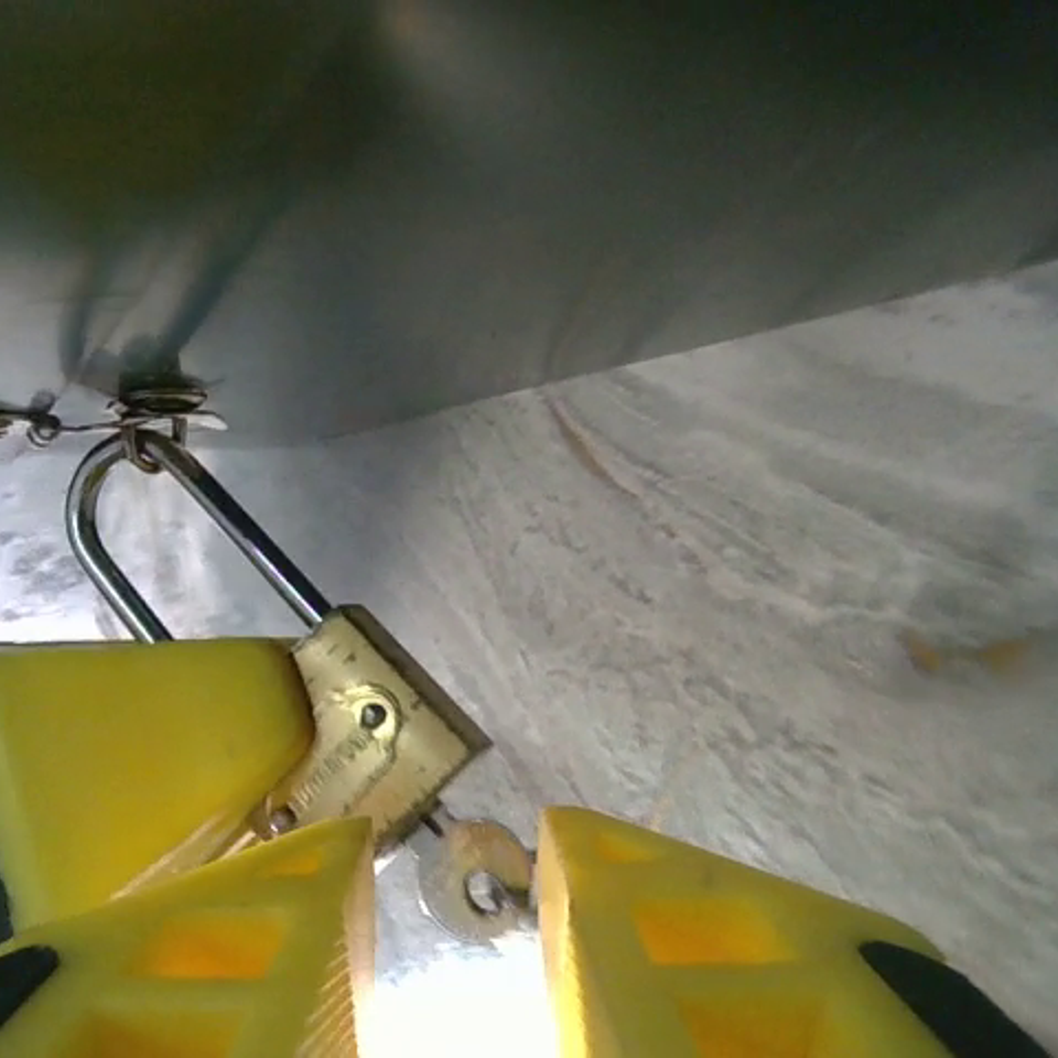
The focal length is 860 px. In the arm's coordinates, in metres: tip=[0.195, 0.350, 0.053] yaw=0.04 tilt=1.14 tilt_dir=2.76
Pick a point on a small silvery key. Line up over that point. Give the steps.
Small silvery key: at (479, 873)
Where the gripper would land: (716, 793)
Gap right in the image: about -0.007 m
Gap up in the image: about -0.007 m
Image right, in the arm's axes = (cos(yaw), sin(yaw)) = (cos(0.04), sin(0.04)) = (0.999, 0.040)
Image up, in the arm's axes = (-sin(yaw), cos(yaw)) = (-0.040, 0.999)
Move = gap right * image right + gap up * image up = -0.007 * (0.999, 0.040) + (-0.007) * (-0.040, 0.999) = (-0.007, -0.007) m
Goal = tip + move = (0.195, 0.350) + (-0.007, -0.007) = (0.188, 0.343) m
Distance to move = sqrt((-0.007)^2 + (-0.007)^2) = 0.010 m
Lined up already (within 0.02 m)? 0.010 < 0.02, so yes
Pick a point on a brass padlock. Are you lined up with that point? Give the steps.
Brass padlock: at (369, 739)
Where the gripper would land: (716, 793)
Gap right in the image: about -0.015 m
Gap up in the image: about 0.010 m
Image right, in the arm's axes = (cos(yaw), sin(yaw)) = (cos(0.04), sin(0.04)) = (0.999, 0.040)
Image up, in the arm's axes = (-sin(yaw), cos(yaw)) = (-0.040, 0.999)
Move = gap right * image right + gap up * image up = -0.015 * (0.999, 0.040) + 0.010 * (-0.040, 0.999) = (-0.015, 0.009) m
Goal = tip + move = (0.195, 0.350) + (-0.015, 0.009) = (0.180, 0.359) m
Distance to move = sqrt((-0.015)^2 + 0.009^2) = 0.017 m
Lined up (within 0.02 m)? 0.017 < 0.02, so yes
